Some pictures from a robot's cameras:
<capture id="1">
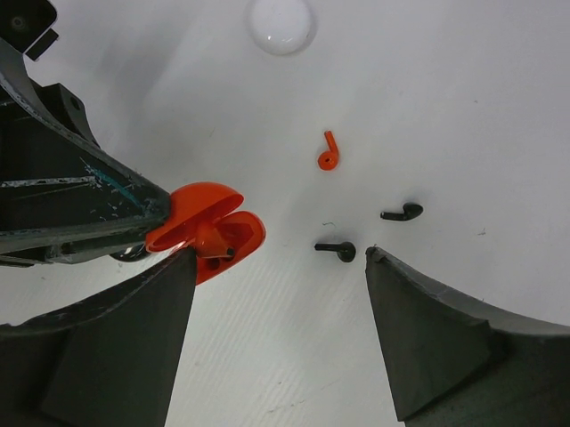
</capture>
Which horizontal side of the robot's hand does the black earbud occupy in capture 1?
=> right
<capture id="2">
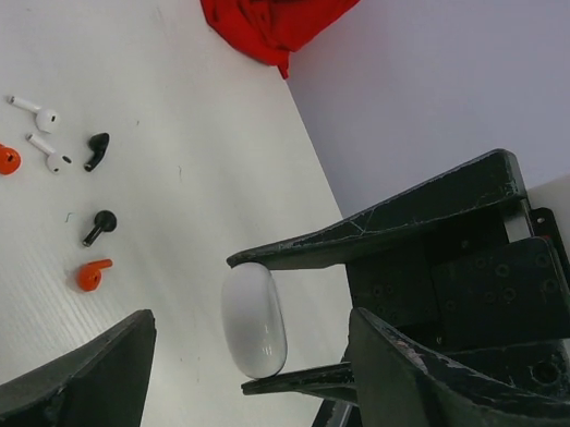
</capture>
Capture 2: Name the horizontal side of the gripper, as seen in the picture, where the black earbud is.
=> left
